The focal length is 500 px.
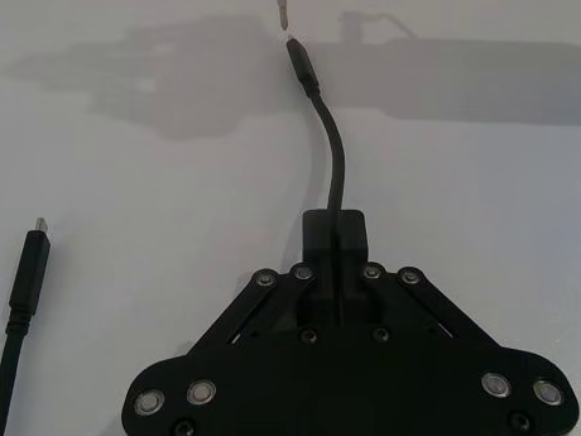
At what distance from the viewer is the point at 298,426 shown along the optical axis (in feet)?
0.304

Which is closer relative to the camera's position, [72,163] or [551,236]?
[551,236]

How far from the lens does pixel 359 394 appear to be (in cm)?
9.8

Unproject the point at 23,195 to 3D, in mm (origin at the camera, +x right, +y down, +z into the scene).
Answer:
(-126, -11, 239)

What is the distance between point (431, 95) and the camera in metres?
0.232

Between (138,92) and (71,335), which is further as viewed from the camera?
(138,92)

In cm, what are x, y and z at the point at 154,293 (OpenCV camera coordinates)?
(-5.4, 3.0, 20.3)

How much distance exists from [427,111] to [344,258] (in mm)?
107

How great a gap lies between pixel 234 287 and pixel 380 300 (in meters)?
0.075

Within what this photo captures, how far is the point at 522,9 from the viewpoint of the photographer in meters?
0.252

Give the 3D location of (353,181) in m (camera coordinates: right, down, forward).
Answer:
(0.027, -0.016, 0.214)

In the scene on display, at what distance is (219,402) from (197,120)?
0.173 m

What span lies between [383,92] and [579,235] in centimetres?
10.8

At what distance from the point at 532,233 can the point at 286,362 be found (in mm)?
128

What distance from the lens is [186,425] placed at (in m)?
0.098

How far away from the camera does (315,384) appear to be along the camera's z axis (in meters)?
0.100

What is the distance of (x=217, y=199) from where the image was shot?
0.725 feet

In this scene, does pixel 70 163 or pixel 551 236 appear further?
pixel 70 163

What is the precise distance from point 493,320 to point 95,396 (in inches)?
5.73

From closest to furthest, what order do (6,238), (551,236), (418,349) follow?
(418,349), (551,236), (6,238)

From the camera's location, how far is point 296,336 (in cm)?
11.2

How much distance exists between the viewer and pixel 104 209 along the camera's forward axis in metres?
0.228

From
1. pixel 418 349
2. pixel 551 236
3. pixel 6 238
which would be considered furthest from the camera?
pixel 6 238
